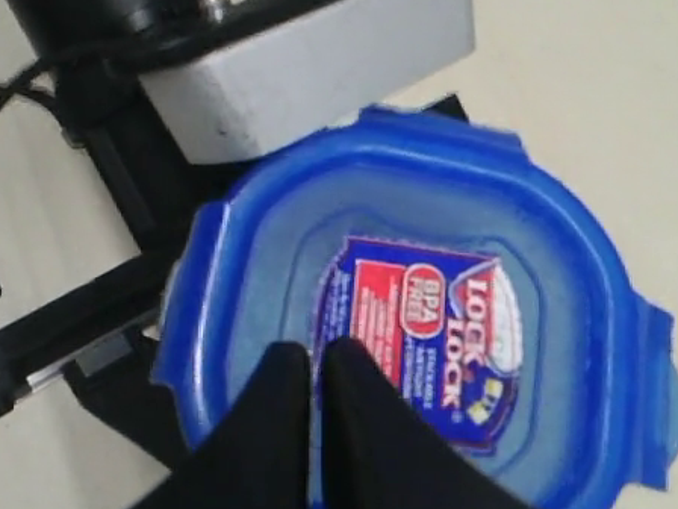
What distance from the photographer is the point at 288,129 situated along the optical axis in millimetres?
141

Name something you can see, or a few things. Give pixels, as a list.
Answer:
- central sticker [426, 329]
- blue lid [547, 253]

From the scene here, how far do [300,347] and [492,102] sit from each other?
272mm

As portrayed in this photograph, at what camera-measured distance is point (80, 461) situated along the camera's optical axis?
291mm

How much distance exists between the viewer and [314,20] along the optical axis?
0.449ft

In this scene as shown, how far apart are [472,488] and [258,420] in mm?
27

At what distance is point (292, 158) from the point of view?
14.2 cm

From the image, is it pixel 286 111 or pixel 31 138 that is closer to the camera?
pixel 286 111

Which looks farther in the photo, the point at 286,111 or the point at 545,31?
the point at 545,31

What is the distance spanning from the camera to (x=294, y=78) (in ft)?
0.453

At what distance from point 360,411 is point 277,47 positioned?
72 mm

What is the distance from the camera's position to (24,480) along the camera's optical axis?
28.6 cm

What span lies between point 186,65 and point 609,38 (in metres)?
0.302

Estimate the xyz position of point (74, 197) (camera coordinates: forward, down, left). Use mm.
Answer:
(321, -25, 116)

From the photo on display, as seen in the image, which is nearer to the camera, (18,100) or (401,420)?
(401,420)

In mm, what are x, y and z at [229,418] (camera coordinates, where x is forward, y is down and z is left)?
(91, 20, 13)

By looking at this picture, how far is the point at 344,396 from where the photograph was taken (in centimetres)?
9.7

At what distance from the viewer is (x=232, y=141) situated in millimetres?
139
